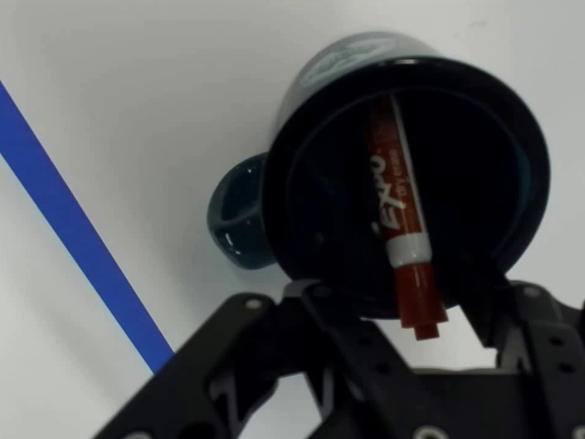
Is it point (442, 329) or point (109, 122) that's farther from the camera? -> point (442, 329)
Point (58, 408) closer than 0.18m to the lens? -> no
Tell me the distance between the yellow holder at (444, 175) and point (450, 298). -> no yellow holder in this image
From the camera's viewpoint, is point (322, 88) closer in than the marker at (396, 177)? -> yes
